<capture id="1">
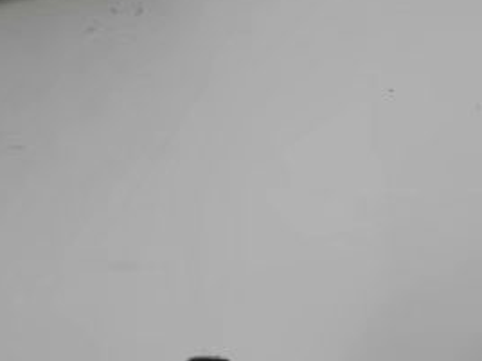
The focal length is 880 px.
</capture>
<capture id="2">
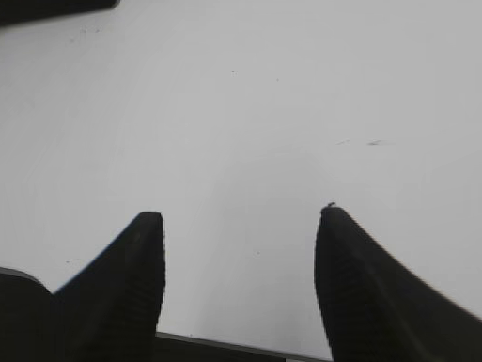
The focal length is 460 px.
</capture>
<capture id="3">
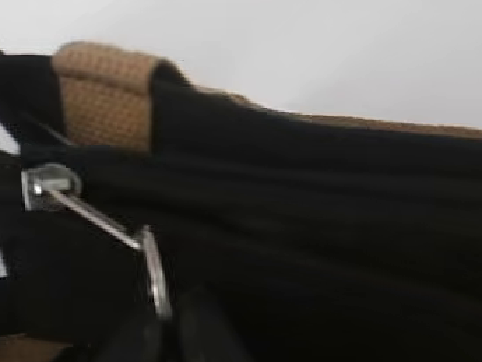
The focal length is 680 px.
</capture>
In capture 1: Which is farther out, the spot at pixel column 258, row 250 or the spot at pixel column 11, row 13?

The spot at pixel column 11, row 13.

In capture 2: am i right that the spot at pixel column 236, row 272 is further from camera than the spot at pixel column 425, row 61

No.

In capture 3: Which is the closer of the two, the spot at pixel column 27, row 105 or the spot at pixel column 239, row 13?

The spot at pixel column 27, row 105.

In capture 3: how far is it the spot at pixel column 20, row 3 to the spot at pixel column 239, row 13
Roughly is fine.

0.15 m.

